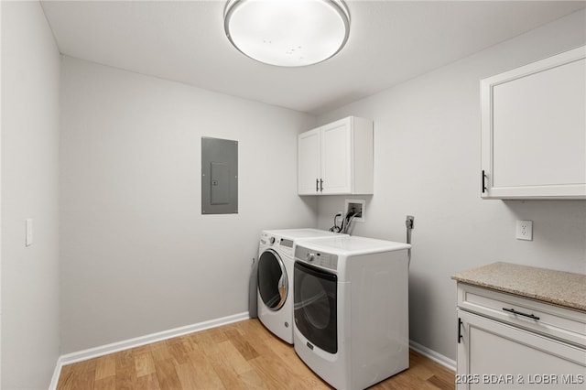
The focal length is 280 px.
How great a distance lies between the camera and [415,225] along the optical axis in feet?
7.63

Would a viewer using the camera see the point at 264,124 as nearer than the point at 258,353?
No

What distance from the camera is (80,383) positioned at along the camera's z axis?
1.85 m

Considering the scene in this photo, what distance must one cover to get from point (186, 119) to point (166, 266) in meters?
1.34

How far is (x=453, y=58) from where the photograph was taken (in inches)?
79.6

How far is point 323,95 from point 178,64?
1.36 meters

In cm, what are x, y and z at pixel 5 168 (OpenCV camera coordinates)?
(-107, -10, 103)

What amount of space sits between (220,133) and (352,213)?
1.58 meters

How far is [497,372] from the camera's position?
52.7 inches

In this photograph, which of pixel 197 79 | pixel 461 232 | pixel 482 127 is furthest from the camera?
pixel 197 79

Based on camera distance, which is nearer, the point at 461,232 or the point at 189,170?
the point at 461,232

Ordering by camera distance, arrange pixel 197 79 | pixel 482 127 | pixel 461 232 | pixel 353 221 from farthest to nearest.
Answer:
pixel 353 221, pixel 197 79, pixel 461 232, pixel 482 127

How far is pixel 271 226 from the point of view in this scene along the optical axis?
306 cm

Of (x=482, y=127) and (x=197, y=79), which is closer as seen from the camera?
(x=482, y=127)

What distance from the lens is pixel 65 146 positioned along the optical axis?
2.05 m

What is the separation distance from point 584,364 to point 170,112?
118 inches

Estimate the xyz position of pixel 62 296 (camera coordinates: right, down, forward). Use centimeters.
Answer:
(-170, 75, 204)

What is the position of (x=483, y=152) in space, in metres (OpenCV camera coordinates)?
(1.10, -0.25, 1.60)

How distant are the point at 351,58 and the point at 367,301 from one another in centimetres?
172

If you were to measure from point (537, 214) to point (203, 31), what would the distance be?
2.32 meters

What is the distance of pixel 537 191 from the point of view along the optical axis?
4.62 feet

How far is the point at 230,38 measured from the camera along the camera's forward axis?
158cm

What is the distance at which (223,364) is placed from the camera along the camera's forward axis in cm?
208
